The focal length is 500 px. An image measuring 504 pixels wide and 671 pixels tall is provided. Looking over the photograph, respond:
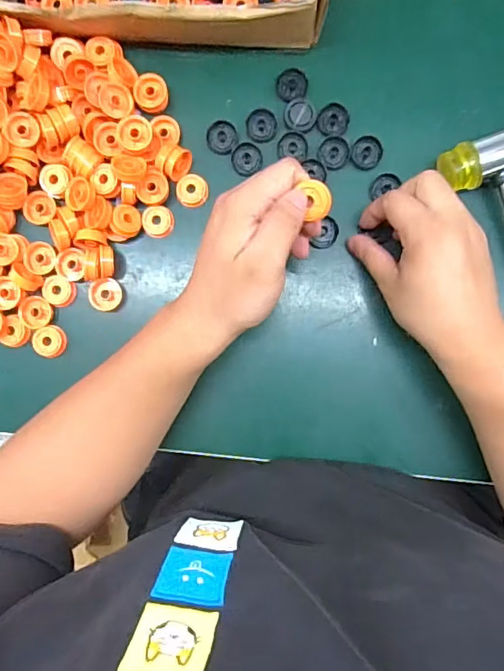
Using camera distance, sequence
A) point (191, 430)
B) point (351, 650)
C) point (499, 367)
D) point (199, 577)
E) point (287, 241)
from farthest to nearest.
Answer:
point (191, 430), point (499, 367), point (287, 241), point (199, 577), point (351, 650)

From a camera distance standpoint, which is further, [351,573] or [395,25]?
[395,25]

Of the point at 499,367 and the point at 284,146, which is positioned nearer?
the point at 499,367

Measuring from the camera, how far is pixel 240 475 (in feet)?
1.290

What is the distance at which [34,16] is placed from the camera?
0.363m

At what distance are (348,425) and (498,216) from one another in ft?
0.669

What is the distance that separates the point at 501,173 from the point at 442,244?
10.3 centimetres

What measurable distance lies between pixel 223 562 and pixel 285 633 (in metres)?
0.051

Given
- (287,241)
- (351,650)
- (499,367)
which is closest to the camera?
(351,650)

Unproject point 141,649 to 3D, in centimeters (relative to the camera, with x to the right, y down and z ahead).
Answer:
(-4.8, 13.7, 21.9)

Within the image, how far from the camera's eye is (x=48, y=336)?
40.1 centimetres

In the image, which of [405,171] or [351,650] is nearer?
[351,650]

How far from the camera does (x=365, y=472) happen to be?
398 mm

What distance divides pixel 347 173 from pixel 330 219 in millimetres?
41

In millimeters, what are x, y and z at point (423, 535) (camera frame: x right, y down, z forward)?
(107, 125, 312)

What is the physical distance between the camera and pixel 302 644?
229 mm

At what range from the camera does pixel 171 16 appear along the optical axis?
0.359m

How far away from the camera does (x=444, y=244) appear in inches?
12.80

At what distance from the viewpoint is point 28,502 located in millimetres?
330

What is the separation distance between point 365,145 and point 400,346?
0.163 meters

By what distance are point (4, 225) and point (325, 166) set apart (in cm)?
25.8

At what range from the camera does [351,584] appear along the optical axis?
0.270 m

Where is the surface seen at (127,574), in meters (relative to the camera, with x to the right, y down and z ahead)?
(-0.067, 0.129, 0.270)
